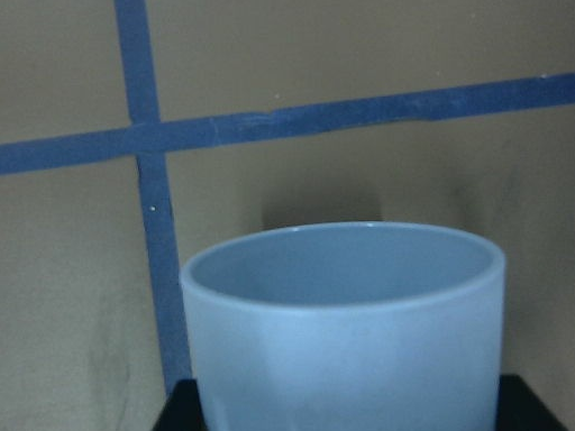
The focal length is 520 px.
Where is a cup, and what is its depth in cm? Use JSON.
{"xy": [345, 339], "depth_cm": 10.7}
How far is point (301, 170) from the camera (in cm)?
17.3
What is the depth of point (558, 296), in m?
0.173
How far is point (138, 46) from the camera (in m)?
0.171
